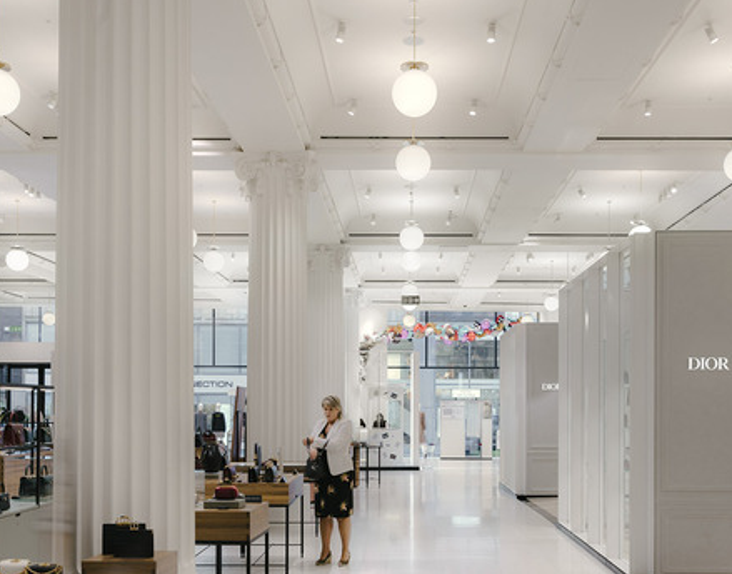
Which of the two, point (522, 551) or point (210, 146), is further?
point (210, 146)

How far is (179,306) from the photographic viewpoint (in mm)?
6108

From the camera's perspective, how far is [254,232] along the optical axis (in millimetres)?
13454

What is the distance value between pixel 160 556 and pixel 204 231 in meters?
16.6

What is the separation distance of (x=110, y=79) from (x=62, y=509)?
7.42 ft

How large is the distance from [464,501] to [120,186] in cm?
1235

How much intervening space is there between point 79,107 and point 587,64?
18.3 ft

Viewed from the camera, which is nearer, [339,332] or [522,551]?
[522,551]

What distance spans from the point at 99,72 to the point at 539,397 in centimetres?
1334

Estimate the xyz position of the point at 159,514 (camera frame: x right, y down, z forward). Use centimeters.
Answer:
(-109, 120, 593)

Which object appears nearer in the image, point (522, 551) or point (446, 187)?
point (522, 551)

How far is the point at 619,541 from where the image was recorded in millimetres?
9887

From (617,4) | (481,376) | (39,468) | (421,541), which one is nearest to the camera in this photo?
(617,4)

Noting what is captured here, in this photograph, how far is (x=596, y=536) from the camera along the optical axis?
11.1 m

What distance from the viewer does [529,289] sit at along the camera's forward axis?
29842 mm

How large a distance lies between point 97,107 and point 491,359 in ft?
107

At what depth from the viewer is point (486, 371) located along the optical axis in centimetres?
3795

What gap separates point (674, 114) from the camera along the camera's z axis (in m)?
13.1

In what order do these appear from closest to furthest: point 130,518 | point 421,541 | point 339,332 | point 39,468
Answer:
point 130,518
point 39,468
point 421,541
point 339,332

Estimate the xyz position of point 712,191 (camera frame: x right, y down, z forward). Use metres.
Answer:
(5.36, -1.48, 16.85)

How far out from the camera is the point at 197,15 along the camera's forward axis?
8574 mm

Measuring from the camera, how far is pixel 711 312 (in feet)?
30.2

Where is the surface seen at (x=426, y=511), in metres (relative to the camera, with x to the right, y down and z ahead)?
(0.85, 3.16, 15.74)
